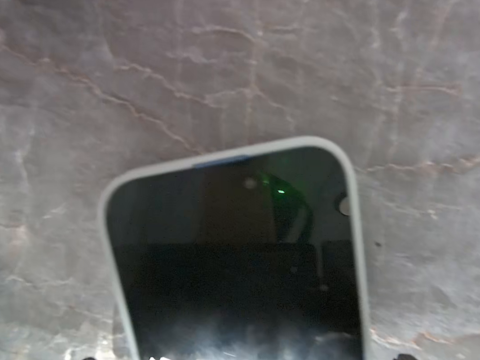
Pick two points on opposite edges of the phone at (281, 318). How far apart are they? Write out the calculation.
Physical span ~ 8.3 cm
Edges: (126, 333), (366, 310)
Apparent span = sqrt((366 - 126)**2 + (333 - 310)**2) = 241 px
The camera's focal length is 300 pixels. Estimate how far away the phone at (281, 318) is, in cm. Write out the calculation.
Depth = focal length * physical span / apparent span = 300 * 8.3 / 241 = 10.3 cm
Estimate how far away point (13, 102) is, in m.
0.089
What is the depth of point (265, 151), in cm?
9.4
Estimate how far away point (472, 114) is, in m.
0.096
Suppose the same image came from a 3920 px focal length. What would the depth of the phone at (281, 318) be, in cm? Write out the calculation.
Depth = focal length * physical span / apparent span = 3920 * 8.3 / 241 = 135.0 cm
